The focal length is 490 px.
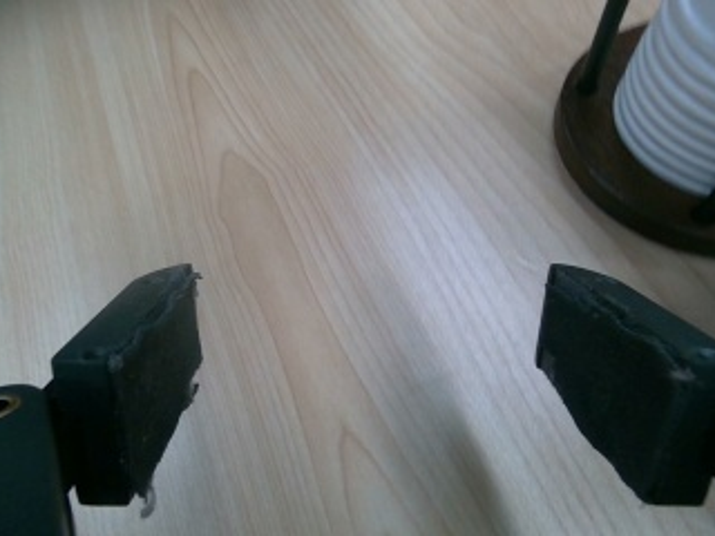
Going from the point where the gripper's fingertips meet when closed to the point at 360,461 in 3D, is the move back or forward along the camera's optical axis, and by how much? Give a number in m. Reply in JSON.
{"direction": "forward", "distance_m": 0.033}

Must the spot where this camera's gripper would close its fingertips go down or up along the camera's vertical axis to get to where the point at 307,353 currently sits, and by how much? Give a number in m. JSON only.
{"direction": "down", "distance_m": 0.020}

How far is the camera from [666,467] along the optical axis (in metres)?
0.07

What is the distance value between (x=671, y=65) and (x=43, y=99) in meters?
0.26

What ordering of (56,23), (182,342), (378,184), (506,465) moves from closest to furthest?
1. (182,342)
2. (506,465)
3. (378,184)
4. (56,23)

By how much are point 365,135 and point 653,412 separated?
0.16 meters

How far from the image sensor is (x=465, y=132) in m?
0.20

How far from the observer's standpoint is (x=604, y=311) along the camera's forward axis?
0.264 feet

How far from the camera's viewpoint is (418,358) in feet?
0.52

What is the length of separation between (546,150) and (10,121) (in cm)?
24.8

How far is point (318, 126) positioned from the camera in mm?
208

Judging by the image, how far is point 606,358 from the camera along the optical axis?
8.0cm

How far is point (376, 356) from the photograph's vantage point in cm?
16.0

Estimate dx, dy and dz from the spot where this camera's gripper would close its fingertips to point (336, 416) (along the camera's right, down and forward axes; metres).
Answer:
(-0.009, 0.038, 0.039)

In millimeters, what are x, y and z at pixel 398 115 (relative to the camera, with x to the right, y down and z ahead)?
(17, -65, 207)

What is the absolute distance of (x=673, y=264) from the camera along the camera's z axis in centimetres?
16.7

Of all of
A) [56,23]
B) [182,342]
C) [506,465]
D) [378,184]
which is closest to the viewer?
[182,342]

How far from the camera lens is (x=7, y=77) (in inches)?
9.52

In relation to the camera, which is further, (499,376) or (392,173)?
(392,173)

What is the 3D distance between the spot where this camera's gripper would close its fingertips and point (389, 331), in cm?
5.3

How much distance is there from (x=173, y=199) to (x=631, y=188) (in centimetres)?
17.1

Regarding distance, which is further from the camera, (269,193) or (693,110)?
(269,193)

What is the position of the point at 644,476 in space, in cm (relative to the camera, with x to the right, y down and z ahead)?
(4.1, 3.0, 7.2)

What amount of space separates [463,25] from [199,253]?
0.16 meters

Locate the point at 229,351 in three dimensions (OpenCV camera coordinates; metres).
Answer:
(-0.044, 0.029, 0.164)

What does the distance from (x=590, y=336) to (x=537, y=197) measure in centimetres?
10.9
